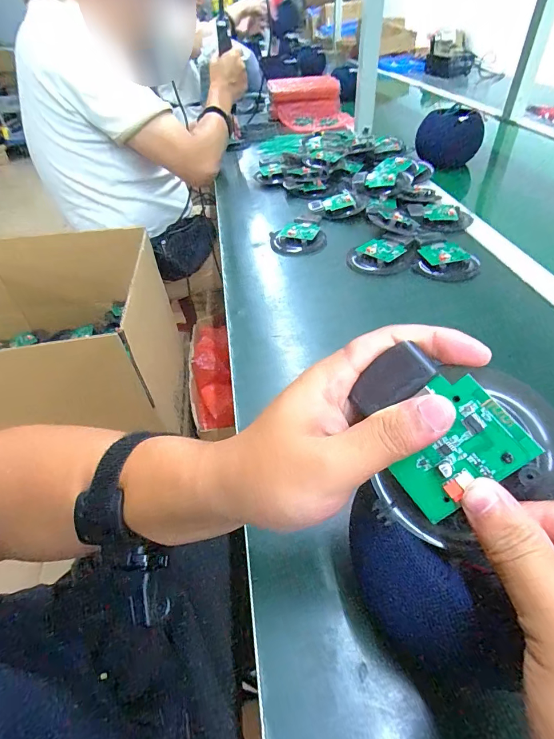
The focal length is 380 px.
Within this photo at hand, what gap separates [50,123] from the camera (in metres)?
0.752

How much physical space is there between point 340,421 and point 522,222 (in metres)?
1.291

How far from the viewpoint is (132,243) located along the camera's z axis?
816mm

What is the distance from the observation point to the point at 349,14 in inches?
80.61

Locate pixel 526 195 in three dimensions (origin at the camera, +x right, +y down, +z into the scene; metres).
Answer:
(0.726, -0.507, 1.105)

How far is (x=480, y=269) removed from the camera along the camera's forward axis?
521mm

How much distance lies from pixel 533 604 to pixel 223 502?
141 millimetres

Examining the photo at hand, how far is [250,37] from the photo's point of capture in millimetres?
1674

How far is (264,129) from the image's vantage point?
1.105 m

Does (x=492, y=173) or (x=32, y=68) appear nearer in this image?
(x=32, y=68)

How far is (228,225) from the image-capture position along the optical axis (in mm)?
706

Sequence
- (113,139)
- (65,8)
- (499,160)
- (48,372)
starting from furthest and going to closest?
(499,160)
(113,139)
(65,8)
(48,372)

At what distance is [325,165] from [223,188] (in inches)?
8.65

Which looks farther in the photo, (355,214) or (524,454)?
(355,214)

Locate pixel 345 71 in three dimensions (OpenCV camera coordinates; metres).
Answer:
(0.219, -0.949, 1.210)

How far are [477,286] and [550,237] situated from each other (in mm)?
886

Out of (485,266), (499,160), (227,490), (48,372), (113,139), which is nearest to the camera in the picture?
(227,490)

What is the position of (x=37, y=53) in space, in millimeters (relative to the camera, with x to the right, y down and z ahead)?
(-432, -572, 688)

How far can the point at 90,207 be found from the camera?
34.44 inches

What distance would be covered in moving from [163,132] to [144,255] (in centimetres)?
24.7

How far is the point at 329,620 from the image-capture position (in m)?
0.255

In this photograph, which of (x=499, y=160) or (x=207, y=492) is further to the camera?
(x=499, y=160)

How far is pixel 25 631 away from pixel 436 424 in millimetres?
388
